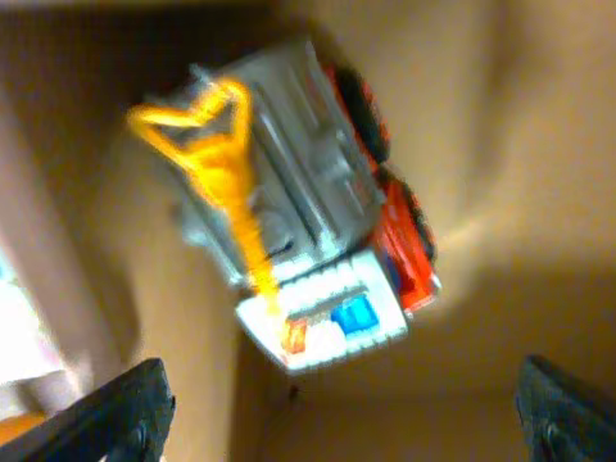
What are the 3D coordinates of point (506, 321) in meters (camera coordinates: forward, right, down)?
(0.180, 0.090, 0.041)

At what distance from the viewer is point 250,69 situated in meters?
0.089

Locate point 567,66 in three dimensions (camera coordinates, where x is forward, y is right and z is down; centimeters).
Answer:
(13.4, 8.9, -5.7)

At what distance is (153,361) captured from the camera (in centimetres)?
9.2

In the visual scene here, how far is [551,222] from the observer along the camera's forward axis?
158 millimetres

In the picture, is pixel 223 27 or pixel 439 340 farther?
pixel 439 340

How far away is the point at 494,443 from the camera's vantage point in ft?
0.573

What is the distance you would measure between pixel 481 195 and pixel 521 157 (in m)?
0.020

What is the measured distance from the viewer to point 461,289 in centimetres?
17.7

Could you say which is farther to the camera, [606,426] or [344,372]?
[344,372]

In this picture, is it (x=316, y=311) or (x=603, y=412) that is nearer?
(x=603, y=412)

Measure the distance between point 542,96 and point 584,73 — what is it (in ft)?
0.049

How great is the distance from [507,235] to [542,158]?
3.3cm

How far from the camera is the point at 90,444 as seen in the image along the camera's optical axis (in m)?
0.070

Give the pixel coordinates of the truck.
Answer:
[302, 244]

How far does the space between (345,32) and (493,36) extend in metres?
0.050

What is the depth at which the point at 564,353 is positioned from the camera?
18.3 cm

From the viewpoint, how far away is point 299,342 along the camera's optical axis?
10.6cm
